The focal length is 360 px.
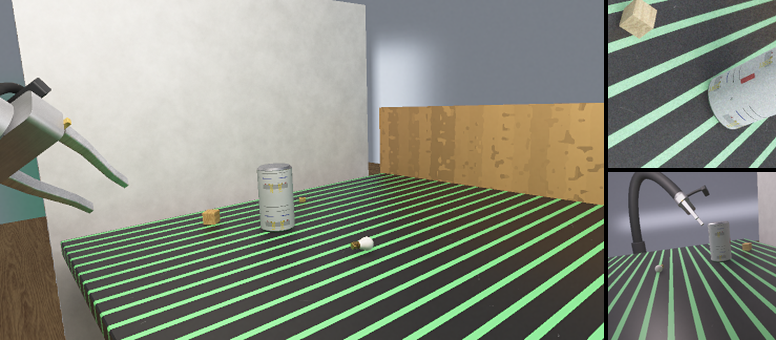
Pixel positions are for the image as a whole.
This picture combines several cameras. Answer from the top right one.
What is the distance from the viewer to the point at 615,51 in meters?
0.342

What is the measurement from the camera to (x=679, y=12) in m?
0.441

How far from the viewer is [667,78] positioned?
381mm

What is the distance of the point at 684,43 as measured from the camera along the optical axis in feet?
1.390
